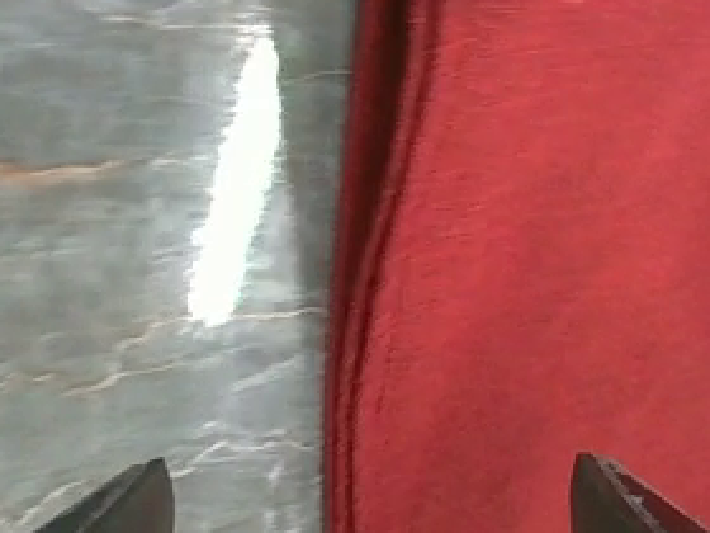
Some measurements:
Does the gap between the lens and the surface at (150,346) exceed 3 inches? yep
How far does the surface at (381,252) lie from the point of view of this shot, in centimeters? about 21.4 centimeters
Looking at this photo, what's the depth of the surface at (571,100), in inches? about 9.1 inches
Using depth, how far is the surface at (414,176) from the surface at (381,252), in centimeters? about 1.8 centimeters
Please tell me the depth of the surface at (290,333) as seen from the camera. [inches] about 8.5 inches
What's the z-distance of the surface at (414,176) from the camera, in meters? about 0.208 meters
